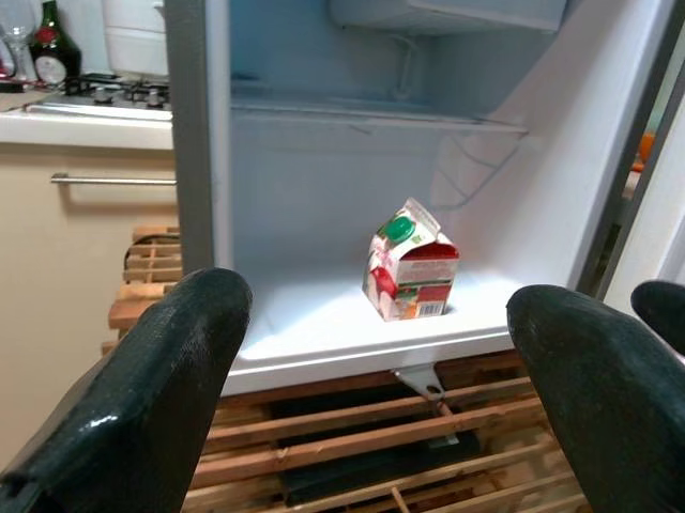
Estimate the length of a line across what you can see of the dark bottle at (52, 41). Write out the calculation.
Physical size ≈ 8.1 cm
Endpoints: (30, 51), (67, 36)
Size in the image = √((67 - 30)² + (51 - 36)²) = 40 px
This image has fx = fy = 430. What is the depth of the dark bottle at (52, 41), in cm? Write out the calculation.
Depth = focal length × physical size / size in the image = 430 × 8.1 / 40 = 87.1 cm
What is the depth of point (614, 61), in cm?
39.8
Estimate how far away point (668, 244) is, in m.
0.364
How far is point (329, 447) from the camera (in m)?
0.343
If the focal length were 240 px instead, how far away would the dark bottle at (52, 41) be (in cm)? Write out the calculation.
Depth = focal length × physical size / size in the image = 240 × 8.1 / 40 = 48.6 cm
